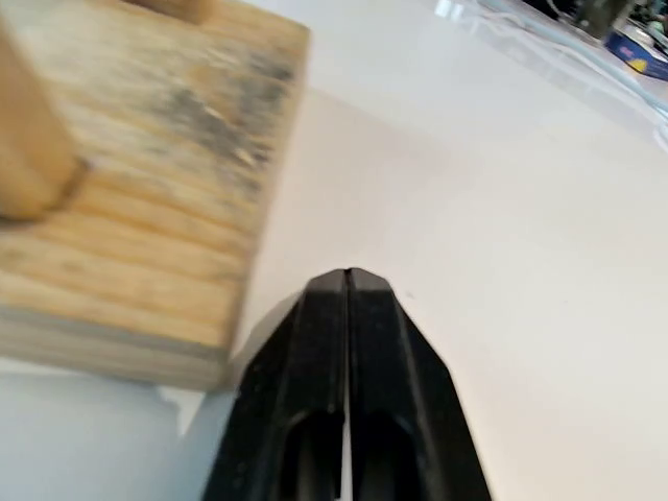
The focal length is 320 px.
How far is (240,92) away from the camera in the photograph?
111 mm

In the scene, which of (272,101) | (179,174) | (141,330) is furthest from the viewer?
(272,101)

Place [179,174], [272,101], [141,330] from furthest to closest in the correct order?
1. [272,101]
2. [179,174]
3. [141,330]

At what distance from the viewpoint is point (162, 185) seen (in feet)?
0.268

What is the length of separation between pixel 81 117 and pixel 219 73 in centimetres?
4.9

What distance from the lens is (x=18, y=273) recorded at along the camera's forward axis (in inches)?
2.45

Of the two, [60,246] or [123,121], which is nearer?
[60,246]

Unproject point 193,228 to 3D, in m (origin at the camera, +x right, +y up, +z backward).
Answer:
(-0.036, 0.009, -0.078)

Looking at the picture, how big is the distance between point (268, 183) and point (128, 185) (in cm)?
3.5

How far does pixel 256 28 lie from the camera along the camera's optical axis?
13.9 centimetres

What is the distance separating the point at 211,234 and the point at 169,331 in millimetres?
25

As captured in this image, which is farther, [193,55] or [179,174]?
[193,55]

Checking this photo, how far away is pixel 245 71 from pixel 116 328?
10.3 cm

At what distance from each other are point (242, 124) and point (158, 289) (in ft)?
0.203

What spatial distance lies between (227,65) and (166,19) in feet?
0.112

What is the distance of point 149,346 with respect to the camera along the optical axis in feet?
0.218

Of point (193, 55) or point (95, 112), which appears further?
point (193, 55)

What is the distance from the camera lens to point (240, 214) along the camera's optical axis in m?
0.084

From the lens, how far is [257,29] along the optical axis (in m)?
0.138

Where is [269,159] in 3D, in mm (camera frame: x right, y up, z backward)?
(-22, 33, -98)

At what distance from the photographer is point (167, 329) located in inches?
2.54

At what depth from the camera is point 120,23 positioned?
0.114m

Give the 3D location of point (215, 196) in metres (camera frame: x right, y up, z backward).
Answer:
(-0.033, 0.018, -0.084)
